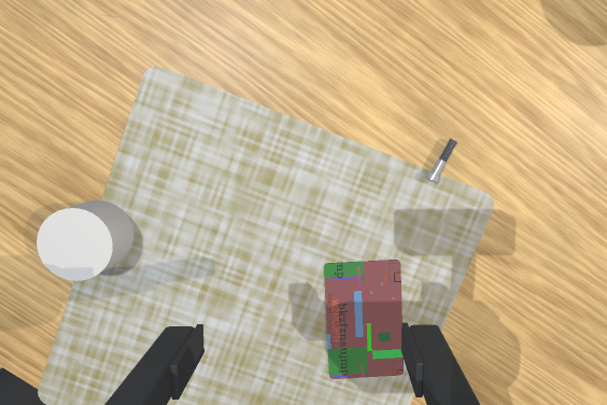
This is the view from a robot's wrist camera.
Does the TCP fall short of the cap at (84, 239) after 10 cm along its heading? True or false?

False.

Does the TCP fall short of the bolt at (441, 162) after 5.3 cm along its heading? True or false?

True.

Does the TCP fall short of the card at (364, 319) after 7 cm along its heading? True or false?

True.

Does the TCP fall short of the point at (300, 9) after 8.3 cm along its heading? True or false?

True.

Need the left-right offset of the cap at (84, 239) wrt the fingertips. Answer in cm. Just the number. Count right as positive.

-14.1

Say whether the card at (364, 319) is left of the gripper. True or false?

False.

